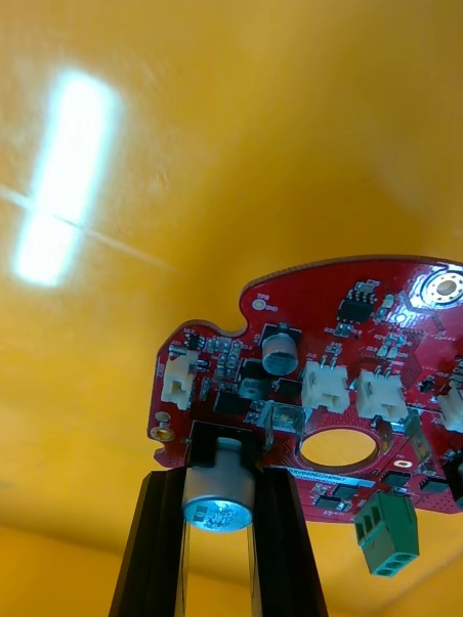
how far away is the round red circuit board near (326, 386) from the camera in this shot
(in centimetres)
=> 8.3
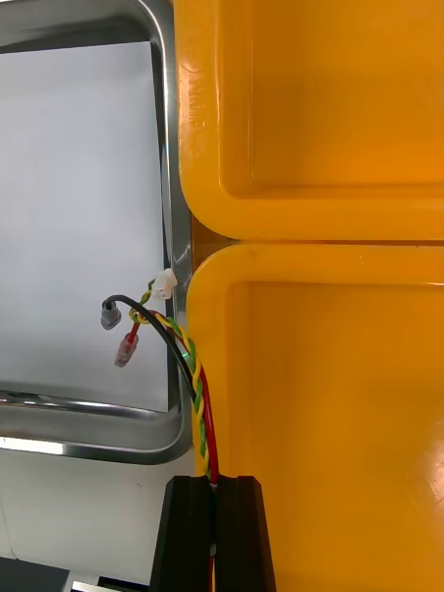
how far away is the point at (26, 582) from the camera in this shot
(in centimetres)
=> 53.0
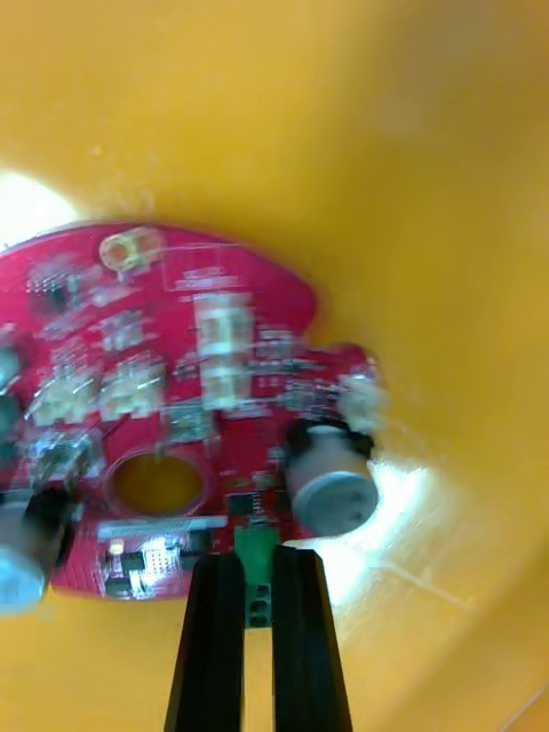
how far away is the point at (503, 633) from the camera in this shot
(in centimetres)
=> 12.9
